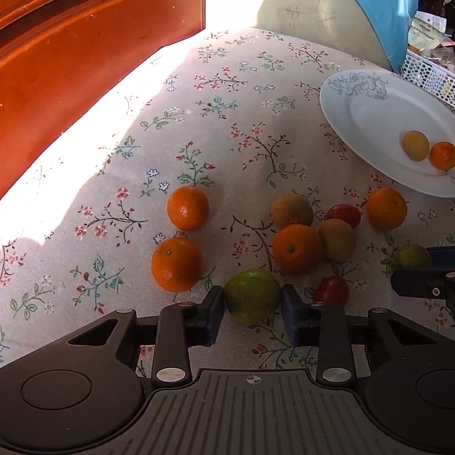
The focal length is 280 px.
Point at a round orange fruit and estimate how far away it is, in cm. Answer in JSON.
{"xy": [297, 243], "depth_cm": 16.8}
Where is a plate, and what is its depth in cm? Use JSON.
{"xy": [371, 108], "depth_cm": 28.5}
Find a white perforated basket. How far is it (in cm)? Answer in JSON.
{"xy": [419, 71], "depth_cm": 95.3}
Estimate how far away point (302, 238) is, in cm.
16.9
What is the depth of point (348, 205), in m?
0.20
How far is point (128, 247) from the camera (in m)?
0.18
